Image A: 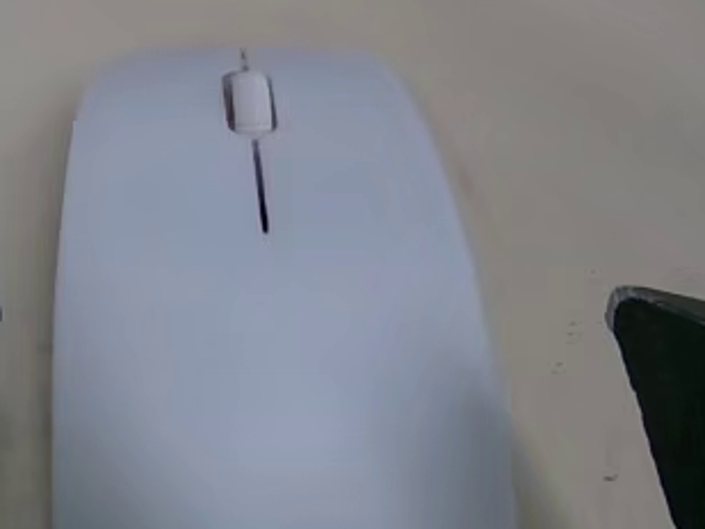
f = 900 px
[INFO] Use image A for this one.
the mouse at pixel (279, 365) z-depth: 4.7 in.
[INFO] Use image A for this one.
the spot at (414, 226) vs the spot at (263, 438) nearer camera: The spot at (263, 438).
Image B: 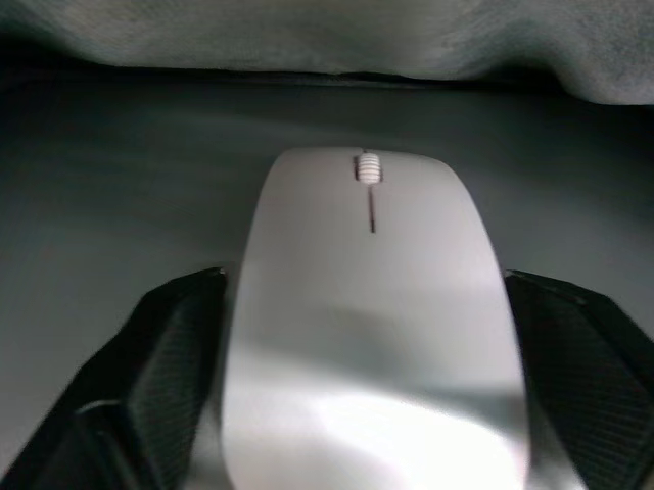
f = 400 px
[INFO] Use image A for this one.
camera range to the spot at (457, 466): 4.7 in.
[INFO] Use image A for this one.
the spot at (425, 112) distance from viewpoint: 6.8 in.
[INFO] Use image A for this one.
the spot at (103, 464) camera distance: 4.3 in.
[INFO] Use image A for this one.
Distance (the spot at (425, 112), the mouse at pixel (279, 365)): 2.8 in.
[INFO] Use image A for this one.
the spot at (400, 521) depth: 4.5 in.
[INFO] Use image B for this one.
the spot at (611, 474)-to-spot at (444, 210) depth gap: 1.3 in.
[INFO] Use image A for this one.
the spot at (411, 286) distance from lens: 5.1 in.
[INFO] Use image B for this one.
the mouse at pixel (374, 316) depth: 2.9 in.
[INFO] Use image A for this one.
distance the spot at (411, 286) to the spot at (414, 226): 0.4 in.
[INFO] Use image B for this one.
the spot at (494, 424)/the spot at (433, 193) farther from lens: The spot at (433, 193).
